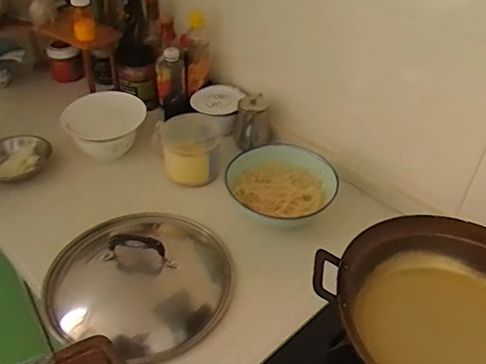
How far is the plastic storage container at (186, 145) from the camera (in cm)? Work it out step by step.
Edge pixels: (190, 113), (190, 187)
Actual size: about 15.6 cm
Apparent size = 187 - 113 = 74 px
Focal length: about 480 px
Depth = focal length * actual size / apparent size = 480 * 15.6 / 74 = 101.2 cm
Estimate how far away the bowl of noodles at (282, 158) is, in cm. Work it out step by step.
Edge pixels: (224, 184), (339, 184)
Actual size: about 22.3 cm
Apparent size = 339 - 224 = 115 px
Depth = focal length * actual size / apparent size = 480 * 22.3 / 115 = 93.1 cm
